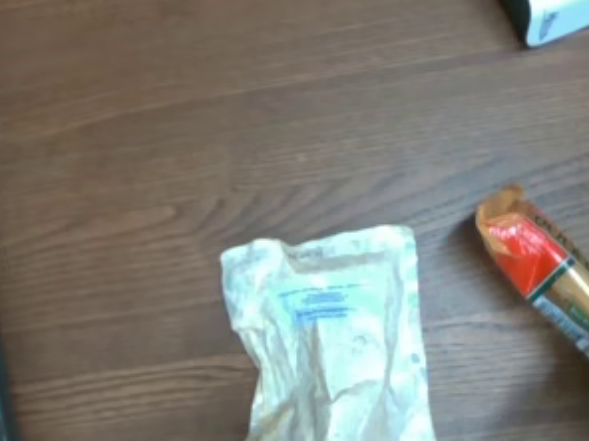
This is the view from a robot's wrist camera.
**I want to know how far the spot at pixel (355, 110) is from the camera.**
approx. 533 mm

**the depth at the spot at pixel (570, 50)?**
approx. 525 mm

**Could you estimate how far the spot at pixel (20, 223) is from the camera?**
approx. 542 mm

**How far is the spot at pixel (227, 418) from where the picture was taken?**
approx. 490 mm

